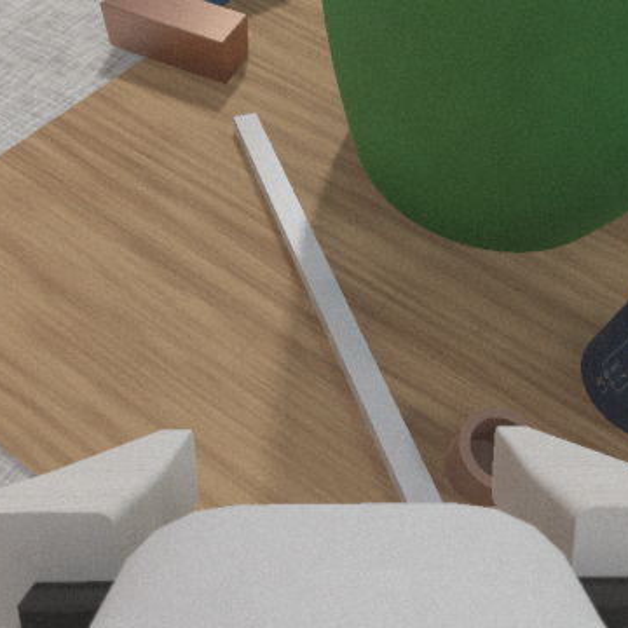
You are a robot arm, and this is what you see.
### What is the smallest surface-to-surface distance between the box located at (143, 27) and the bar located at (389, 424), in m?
~0.044 metres

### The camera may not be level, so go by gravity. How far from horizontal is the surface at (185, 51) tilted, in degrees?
~90 deg

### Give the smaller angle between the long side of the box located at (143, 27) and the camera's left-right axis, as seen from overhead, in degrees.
~22 deg

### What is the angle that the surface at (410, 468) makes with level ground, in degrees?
~0 deg

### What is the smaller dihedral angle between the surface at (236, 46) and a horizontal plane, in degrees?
~90 deg

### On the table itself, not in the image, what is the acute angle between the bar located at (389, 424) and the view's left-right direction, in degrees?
~69 deg

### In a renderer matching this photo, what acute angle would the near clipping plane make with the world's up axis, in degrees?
~58 deg

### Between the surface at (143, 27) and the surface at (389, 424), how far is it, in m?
~0.313 metres

